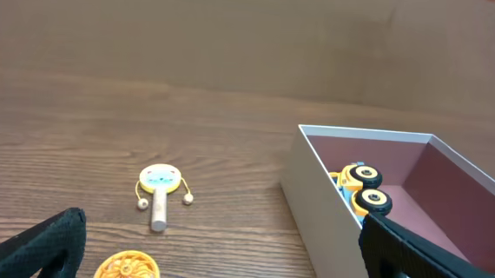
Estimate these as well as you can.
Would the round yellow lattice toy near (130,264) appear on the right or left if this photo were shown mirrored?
right
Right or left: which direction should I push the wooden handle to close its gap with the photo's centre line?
right
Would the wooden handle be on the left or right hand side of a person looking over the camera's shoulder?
left
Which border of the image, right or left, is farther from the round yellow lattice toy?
right
